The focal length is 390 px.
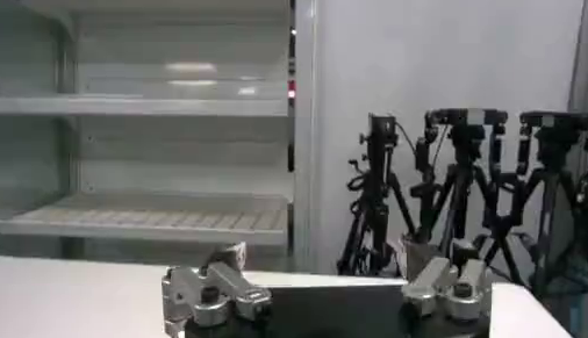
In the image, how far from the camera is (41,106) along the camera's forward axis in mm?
1154

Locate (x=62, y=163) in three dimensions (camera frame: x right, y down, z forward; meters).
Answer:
(-0.877, -0.021, 1.499)

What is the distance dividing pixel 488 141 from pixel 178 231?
1.035 meters

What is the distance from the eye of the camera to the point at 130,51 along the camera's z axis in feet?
4.851

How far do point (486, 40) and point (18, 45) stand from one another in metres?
1.675

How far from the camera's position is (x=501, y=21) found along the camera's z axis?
1470 millimetres

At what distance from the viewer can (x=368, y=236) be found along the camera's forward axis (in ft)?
3.948

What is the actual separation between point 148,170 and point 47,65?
1.642ft

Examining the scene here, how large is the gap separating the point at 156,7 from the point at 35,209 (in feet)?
2.661

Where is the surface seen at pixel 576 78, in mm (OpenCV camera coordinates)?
(1131, -362, 1467)

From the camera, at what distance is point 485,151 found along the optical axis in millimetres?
1259

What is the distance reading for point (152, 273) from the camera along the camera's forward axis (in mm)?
717

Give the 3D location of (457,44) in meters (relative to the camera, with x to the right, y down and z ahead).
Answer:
(0.653, -0.496, 1.503)

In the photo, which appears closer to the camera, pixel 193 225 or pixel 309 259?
pixel 193 225

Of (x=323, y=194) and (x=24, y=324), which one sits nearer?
(x=24, y=324)

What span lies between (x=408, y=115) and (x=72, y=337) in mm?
1349

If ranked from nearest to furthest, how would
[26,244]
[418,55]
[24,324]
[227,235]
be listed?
1. [24,324]
2. [227,235]
3. [26,244]
4. [418,55]

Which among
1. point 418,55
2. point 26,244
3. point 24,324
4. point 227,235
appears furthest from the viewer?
point 418,55

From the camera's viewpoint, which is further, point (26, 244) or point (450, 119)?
point (26, 244)

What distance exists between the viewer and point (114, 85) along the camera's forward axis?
150.5 cm

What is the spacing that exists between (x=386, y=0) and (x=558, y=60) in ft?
2.401

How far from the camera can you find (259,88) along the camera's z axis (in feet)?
4.710

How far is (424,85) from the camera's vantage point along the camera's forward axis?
1.536 m
